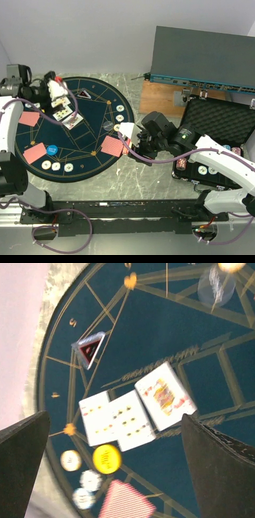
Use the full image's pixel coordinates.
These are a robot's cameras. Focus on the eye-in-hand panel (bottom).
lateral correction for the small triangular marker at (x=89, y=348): left
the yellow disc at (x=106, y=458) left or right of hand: left
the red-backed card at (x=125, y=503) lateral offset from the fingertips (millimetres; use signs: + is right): +8
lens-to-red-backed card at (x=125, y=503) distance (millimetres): 398
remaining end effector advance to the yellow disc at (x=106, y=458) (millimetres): 86
